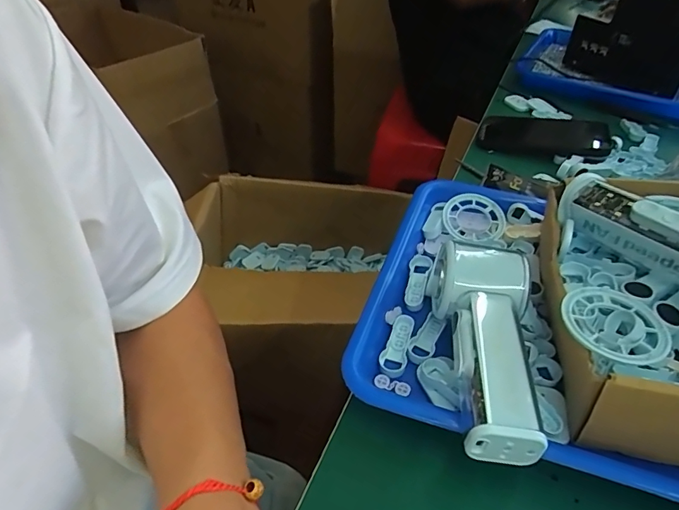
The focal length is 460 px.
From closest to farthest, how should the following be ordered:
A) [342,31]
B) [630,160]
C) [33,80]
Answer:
[33,80] < [630,160] < [342,31]

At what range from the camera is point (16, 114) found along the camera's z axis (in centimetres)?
18.2

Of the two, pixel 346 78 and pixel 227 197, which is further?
pixel 346 78

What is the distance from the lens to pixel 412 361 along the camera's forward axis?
32.3 cm

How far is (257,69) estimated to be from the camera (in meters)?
1.43

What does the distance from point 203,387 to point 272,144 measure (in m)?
1.36

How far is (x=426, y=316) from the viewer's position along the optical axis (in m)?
0.35

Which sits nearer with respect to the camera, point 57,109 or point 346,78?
point 57,109

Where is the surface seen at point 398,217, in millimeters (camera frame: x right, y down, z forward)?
(113, -72, 855)

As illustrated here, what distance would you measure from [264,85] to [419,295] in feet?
4.14

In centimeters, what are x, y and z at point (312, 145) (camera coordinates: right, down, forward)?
(-8.8, -36.4, 151.4)

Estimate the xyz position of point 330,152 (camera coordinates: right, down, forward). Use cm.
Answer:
(-2.9, -33.9, 150.8)

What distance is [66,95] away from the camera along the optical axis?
0.20 meters

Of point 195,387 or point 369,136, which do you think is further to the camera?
point 369,136

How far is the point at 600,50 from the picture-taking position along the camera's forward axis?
642 mm

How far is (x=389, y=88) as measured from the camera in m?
1.24

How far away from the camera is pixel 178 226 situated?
12.57 inches

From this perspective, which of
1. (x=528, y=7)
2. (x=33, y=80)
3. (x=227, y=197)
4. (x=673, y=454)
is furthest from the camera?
(x=528, y=7)

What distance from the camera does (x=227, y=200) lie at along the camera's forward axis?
837mm

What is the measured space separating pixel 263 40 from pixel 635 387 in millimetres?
1392

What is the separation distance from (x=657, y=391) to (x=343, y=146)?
4.369ft

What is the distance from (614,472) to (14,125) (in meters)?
0.33

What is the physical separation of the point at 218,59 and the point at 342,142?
18.23 inches
